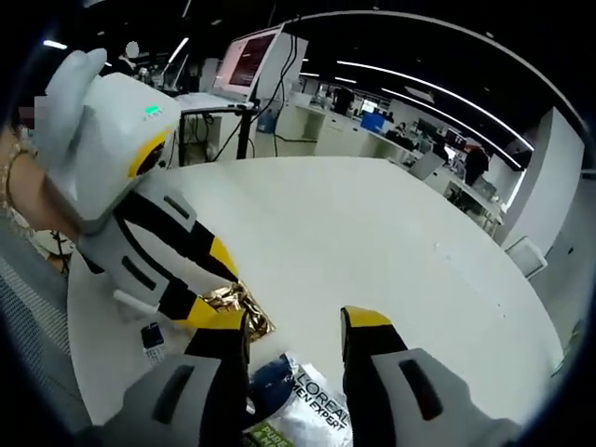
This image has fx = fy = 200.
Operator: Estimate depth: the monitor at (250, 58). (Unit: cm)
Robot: 40.0
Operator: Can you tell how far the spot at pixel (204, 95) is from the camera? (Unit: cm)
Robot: 51.6
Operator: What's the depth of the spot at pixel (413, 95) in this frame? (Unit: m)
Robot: 4.131
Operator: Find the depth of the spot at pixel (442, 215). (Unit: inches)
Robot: 20.9
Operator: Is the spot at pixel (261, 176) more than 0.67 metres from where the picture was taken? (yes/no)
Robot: no
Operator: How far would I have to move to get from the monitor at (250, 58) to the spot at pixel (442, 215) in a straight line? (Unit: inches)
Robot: 30.7
